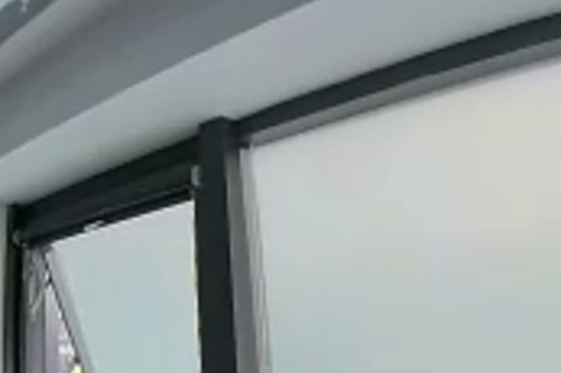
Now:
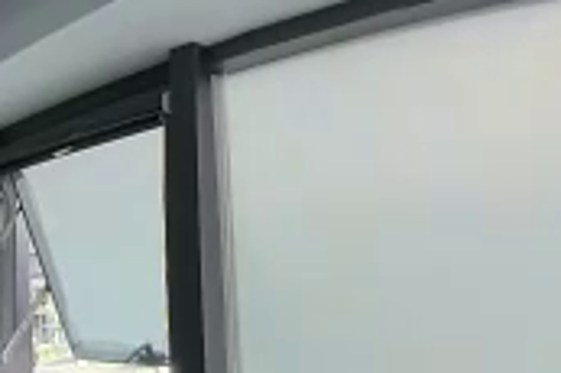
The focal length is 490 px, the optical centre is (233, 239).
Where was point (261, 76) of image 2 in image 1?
[289, 147]
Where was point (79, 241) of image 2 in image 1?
[109, 314]
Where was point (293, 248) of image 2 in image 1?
[329, 318]
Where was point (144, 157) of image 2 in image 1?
[174, 230]
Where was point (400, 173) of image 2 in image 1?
[434, 239]
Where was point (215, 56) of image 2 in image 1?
[243, 130]
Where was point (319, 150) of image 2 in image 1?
[351, 219]
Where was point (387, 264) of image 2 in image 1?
[425, 331]
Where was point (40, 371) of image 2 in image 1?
out of view
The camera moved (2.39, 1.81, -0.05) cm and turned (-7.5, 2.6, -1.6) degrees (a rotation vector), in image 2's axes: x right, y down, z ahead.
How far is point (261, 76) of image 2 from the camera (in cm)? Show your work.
Same point in image 1: (289, 147)
Lens distortion: small
Without the rotation = (289, 147) rotated by (7.5, -2.6, 1.6) degrees = (272, 80)
Shift in x = 272 - 261 = 11 px
Pixels from centre = 272 - 233 = 39 px
Depth = (focal length · move right - pixels from centre · move ahead) / shift = (490 · 2.39 - 39 · (-0.05)) / 11 = (1171.1 - (-1.95)) / 11 = 1173.05 / 11 = 106.6 cm
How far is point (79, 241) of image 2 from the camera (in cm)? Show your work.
Same point in image 1: (109, 314)
Lens distortion: small
Without the rotation = (109, 314) rotated by (7.5, -2.6, 1.6) degrees = (85, 246)
Shift in x = 85 - 79 = 6 px, too small to triangulate
Estimated depth ≈ 153.6 cm
